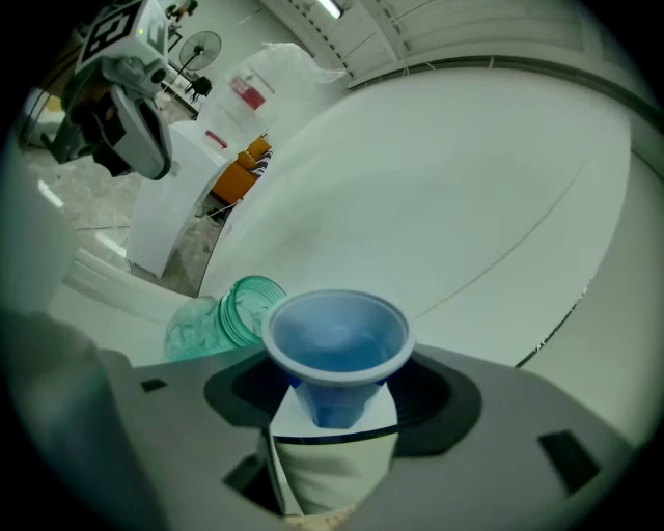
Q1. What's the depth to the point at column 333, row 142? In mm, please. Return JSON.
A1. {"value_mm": 635}

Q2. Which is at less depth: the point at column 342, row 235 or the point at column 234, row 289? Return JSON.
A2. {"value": "point at column 234, row 289"}

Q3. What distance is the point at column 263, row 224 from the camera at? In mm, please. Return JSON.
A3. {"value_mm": 583}

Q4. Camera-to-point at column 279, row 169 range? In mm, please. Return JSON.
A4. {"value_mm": 995}

